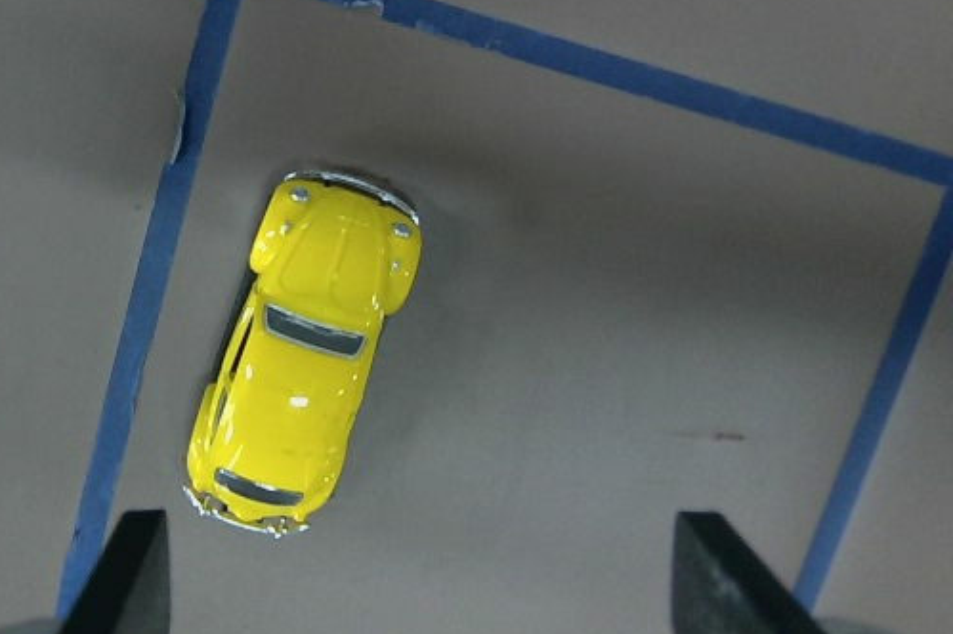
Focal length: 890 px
Let me know the length of the yellow beetle car. Reply in plain English. Answer: I'd say 112 millimetres.
width of the yellow beetle car? Reply in plain English. Answer: I'd say 42 millimetres.
What is the depth value of the yellow beetle car? Reply in plain English. Answer: Estimated at 246 millimetres.
